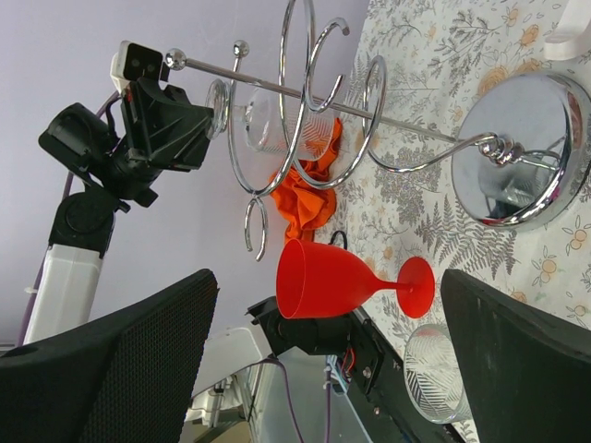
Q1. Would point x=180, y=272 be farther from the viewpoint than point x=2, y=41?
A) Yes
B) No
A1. A)

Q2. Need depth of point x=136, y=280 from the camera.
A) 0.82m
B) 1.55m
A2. A)

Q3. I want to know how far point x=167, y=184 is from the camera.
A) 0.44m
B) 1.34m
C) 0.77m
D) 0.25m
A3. C)

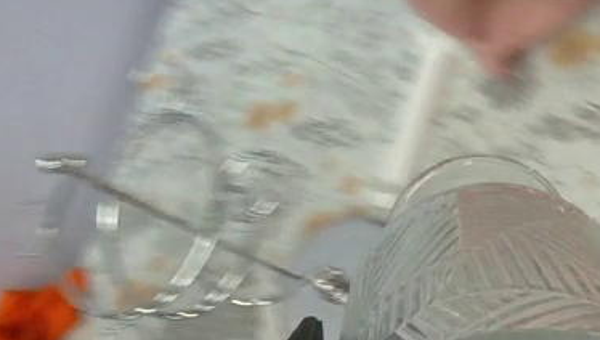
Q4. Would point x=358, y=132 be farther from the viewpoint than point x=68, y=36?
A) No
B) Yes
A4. A)

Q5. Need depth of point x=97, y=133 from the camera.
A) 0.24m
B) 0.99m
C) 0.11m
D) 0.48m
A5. B)

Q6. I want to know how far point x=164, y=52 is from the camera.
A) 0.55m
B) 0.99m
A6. B)

